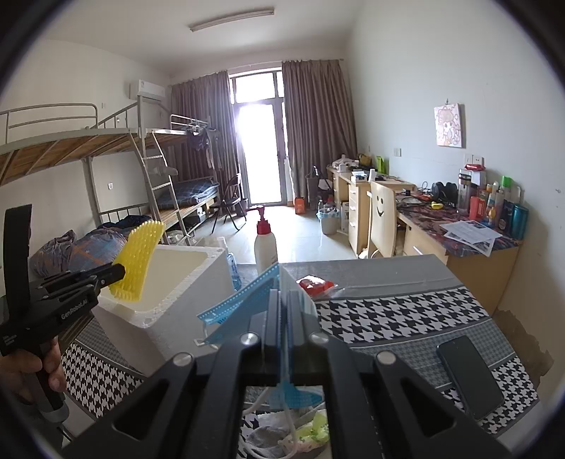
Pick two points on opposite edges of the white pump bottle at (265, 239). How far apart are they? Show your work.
True span ≈ 3.9 cm
Endpoints: (254, 241), (275, 239)
Span in the image = √((275 − 254)² + (241 − 239)²) = 21 px
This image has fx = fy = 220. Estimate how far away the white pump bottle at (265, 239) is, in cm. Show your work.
Distance from the camera = focal length × true span / span in the image = 220 × 3.9 / 21 = 40.9 cm
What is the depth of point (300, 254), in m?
2.236
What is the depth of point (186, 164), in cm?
363.0
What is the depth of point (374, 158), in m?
2.575
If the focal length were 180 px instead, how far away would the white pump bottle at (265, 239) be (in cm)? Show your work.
Distance from the camera = focal length × true span / span in the image = 180 × 3.9 / 21 = 33.4 cm
